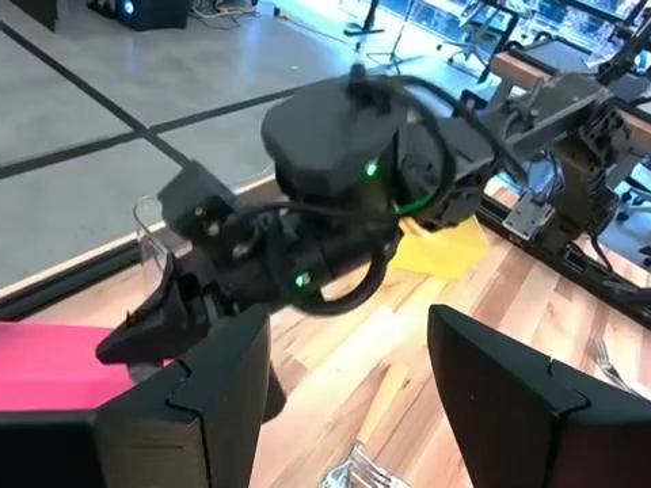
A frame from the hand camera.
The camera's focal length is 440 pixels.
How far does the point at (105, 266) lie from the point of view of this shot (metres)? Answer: 0.461 m
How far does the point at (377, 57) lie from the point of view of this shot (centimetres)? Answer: 408.7 cm
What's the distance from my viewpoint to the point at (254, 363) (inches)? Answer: 3.3 in
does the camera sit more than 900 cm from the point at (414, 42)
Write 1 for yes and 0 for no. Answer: 0
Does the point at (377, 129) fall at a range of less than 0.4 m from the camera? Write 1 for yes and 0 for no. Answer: 1
